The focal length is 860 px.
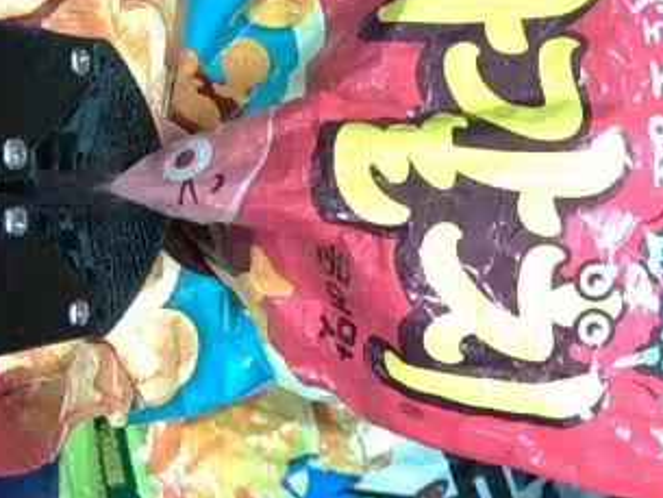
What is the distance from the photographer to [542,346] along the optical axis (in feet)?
0.530

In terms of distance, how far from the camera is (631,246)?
0.156m

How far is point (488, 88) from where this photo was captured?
0.539 ft

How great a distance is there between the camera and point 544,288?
15.8 centimetres

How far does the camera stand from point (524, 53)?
0.164m

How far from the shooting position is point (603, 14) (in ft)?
0.534

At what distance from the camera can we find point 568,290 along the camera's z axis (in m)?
0.158
